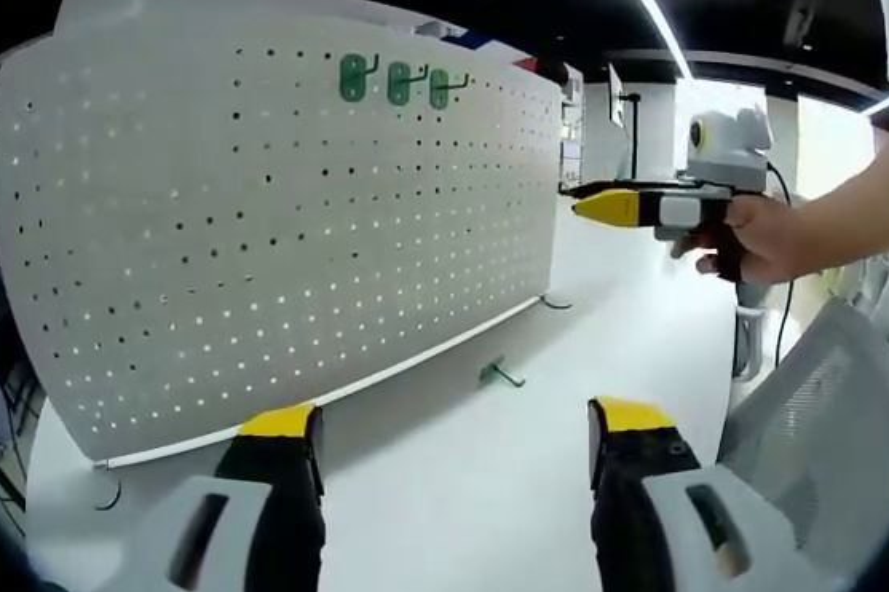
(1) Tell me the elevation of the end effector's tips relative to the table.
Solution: 16.6 centimetres
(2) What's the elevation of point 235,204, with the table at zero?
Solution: 21.6 centimetres
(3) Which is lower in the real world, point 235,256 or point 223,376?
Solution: Point 223,376
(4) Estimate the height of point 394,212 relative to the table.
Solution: 18.8 centimetres
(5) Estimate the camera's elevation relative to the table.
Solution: 25.0 centimetres
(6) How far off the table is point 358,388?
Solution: 0.0 centimetres
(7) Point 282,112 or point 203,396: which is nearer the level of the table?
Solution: Point 203,396
